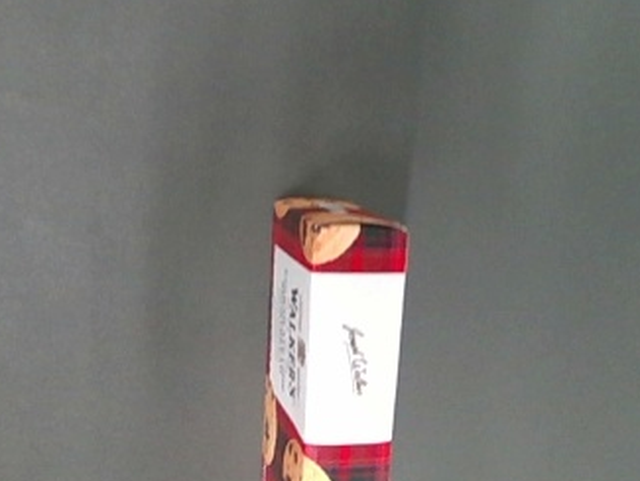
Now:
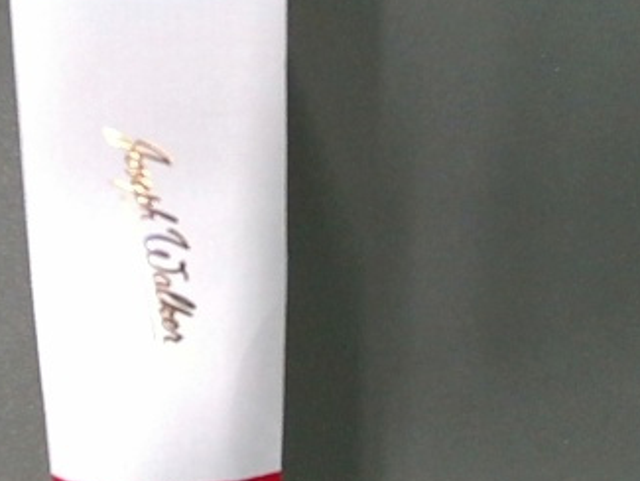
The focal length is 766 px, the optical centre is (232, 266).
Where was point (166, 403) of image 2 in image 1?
[360, 417]
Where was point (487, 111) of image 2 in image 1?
[449, 267]
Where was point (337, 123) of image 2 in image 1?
hidden
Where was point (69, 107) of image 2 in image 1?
[334, 318]
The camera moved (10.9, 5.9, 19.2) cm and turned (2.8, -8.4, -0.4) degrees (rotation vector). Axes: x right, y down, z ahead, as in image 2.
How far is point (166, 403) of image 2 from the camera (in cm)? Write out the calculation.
Same point in image 1: (360, 417)
Lens distortion: small
With the camera's turn undone = (360, 417) rotated by (-2.8, 8.4, 0.4) degrees = (480, 464)
Shift in x = 480 - 166 = 314 px
Pixels from centre = 480 - 232 = 248 px
Depth = (focal length * move right - pixels from centre * move ahead) / shift = (766 * 10.9 - 248 * 19.2) / 314 = (8349.4 - 4761.6) / 314 = 3587.8 / 314 = 11.4 cm
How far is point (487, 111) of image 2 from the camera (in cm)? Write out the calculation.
Same point in image 1: (449, 267)
Lens distortion: small
With the camera's turn undone = (449, 267) rotated by (-2.8, 8.4, 0.4) degrees = (577, 308)
Shift in y = 308 - 111 = 197 px
Pixels from centre = 308 - 266 = 42 px
Depth = (focal length * move down - pixels from centre * move ahead) / shift = (766 * 5.9 - 42 * 19.2) / 197 = (4519.4 - 806.4) / 197 = 3713 / 197 = 18.8 cm
